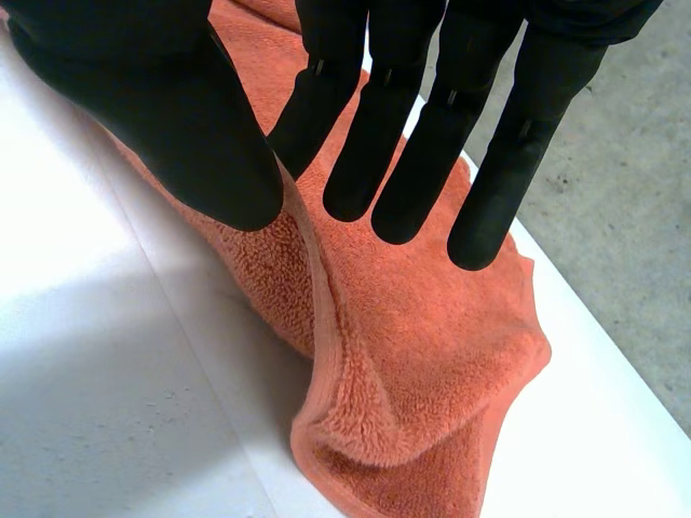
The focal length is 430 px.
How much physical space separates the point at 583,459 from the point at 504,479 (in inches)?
4.82

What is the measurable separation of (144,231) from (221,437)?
0.094 meters

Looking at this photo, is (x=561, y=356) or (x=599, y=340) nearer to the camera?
(x=561, y=356)

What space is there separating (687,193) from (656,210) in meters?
0.033

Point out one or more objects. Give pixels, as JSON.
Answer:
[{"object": "towel", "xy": [410, 355]}]

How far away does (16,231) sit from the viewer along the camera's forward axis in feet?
0.518

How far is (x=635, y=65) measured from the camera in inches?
19.69

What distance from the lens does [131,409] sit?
0.478 feet

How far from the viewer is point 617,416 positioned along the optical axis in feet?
1.387

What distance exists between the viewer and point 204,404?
16.0cm

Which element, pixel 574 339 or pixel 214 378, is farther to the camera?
pixel 574 339

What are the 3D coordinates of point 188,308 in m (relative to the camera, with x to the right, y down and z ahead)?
(-0.064, 0.022, 0.178)

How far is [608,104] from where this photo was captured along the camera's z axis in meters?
0.521

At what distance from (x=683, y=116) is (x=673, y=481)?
39.2 cm

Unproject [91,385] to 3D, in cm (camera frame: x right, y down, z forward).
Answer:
(-8.5, 4.4, 14.3)

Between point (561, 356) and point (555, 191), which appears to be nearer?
point (561, 356)

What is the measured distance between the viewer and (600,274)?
1.817ft

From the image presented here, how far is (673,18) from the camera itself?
474mm
